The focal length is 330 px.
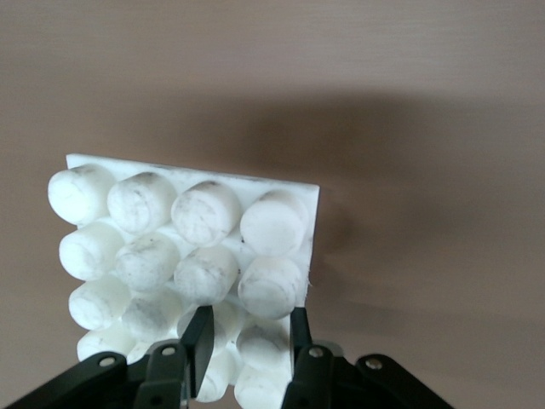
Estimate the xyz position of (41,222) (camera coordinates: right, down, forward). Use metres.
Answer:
(-0.141, 0.010, 0.197)

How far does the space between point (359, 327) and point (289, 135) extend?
105 mm

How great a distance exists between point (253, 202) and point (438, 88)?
0.292ft

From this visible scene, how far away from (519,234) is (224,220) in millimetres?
126

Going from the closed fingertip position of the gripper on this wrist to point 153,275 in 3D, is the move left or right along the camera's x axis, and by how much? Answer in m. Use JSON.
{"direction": "left", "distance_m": 0.046}

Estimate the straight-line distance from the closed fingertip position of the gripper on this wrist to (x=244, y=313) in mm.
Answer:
8

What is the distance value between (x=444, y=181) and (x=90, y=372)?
149mm

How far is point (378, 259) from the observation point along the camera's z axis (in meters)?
0.16

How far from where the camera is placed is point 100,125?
0.17 metres

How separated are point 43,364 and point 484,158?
1.020 feet

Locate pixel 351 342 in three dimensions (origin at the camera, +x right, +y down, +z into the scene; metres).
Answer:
(0.041, 0.073, 0.176)

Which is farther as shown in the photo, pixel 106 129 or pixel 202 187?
pixel 106 129

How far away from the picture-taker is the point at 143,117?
6.26 inches

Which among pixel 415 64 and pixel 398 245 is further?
pixel 398 245

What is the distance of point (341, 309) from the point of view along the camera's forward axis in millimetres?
171

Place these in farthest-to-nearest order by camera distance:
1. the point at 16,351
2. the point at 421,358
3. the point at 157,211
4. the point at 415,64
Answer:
the point at 16,351, the point at 421,358, the point at 157,211, the point at 415,64

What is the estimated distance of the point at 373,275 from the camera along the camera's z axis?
160mm

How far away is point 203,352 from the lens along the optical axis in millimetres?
139

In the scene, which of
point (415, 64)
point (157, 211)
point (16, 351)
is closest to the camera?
point (415, 64)

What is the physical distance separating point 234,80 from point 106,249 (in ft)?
0.33

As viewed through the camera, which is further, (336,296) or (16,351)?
(16,351)

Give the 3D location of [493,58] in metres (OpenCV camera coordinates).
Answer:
(0.081, -0.054, 0.121)

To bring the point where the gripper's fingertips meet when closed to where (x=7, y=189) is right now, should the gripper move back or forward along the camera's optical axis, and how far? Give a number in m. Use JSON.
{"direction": "forward", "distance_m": 0.030}

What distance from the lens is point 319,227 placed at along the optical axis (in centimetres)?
15.8

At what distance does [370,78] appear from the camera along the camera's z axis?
0.13 metres

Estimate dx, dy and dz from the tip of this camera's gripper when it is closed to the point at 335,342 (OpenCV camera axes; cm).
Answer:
(4.3, 1.4, 1.3)

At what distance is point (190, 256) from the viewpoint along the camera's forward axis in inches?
6.01
